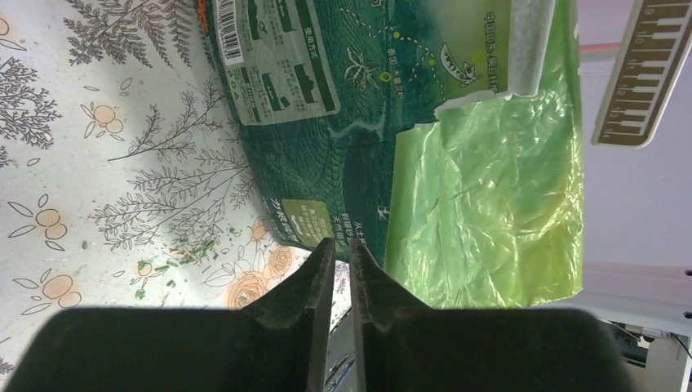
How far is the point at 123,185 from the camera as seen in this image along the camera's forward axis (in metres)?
0.203

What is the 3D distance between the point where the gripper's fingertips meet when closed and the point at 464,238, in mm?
60

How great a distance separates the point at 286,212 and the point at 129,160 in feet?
0.342

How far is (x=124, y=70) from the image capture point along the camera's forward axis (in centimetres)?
19.8

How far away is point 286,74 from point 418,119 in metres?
0.078

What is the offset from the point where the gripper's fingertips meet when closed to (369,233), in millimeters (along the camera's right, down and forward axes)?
(16, 3, 75)

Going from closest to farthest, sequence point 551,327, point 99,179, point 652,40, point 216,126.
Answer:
point 551,327 < point 652,40 < point 99,179 < point 216,126

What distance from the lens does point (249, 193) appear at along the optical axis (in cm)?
27.5

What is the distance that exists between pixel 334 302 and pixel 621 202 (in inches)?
21.80

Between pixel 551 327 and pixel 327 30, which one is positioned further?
pixel 327 30

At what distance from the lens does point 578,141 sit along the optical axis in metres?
0.158

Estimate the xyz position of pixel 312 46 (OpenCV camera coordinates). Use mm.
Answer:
(-19, -81, 185)

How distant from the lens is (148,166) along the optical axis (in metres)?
0.213

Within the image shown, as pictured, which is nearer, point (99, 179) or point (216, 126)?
point (99, 179)

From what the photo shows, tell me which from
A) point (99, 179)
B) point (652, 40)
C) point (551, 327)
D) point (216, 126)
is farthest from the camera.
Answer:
point (216, 126)

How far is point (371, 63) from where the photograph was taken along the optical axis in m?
0.182

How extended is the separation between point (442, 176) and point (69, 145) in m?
0.189

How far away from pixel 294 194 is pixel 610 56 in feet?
1.800

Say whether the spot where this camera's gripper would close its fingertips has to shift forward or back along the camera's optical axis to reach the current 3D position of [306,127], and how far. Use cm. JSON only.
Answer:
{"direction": "forward", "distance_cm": 6.0}

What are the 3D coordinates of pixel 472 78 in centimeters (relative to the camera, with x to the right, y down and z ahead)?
(6.2, -6.0, 17.3)

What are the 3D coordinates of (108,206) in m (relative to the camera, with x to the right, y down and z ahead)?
(-0.136, 0.004, 0.197)

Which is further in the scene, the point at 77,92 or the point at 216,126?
the point at 216,126

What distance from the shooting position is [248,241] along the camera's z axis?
0.278 metres

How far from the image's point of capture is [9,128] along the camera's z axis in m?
0.162

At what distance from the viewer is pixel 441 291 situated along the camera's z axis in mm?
168

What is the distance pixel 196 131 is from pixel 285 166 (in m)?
0.066

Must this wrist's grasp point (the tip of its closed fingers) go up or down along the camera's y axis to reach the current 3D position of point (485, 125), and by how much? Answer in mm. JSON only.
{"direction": "up", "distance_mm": 50}
